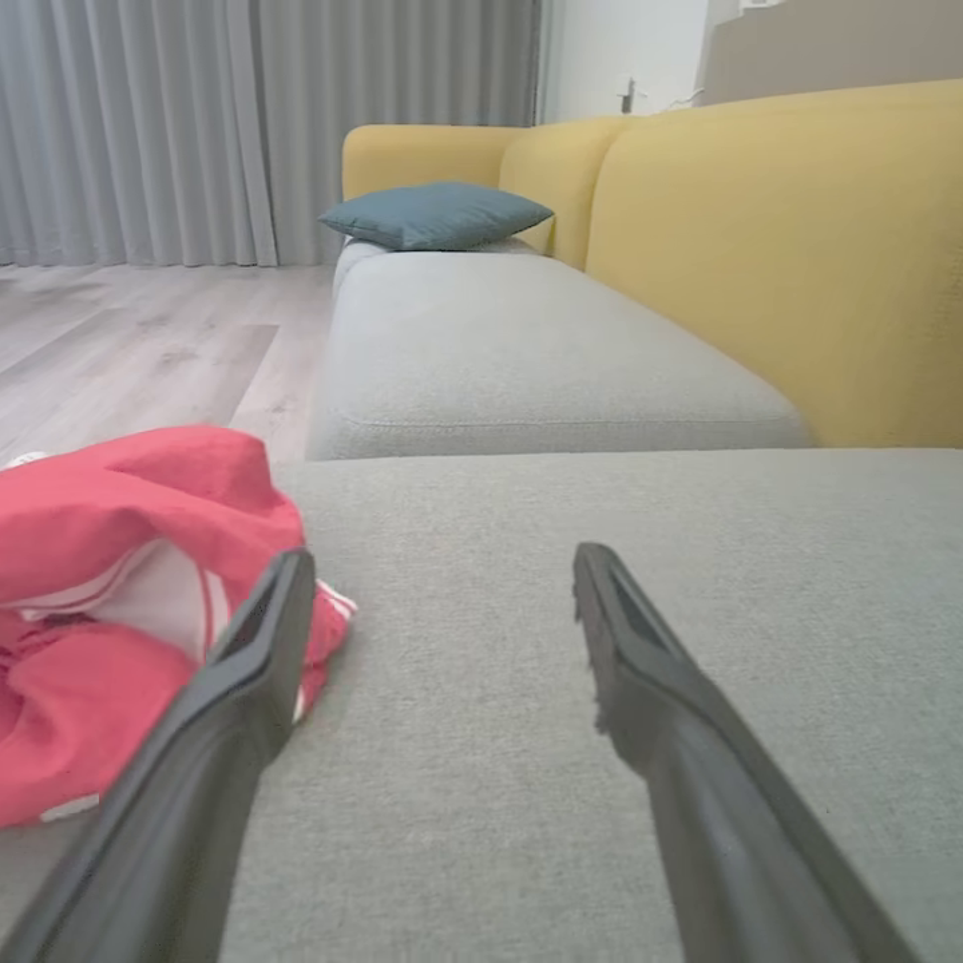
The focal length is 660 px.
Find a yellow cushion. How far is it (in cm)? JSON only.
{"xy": [926, 242], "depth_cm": 61.9}
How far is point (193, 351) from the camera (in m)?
2.054
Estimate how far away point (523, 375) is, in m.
0.736
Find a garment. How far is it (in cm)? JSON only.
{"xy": [46, 593], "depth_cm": 22.3}
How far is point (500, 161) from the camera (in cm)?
263.9
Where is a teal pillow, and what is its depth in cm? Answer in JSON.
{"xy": [444, 216], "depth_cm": 166.0}
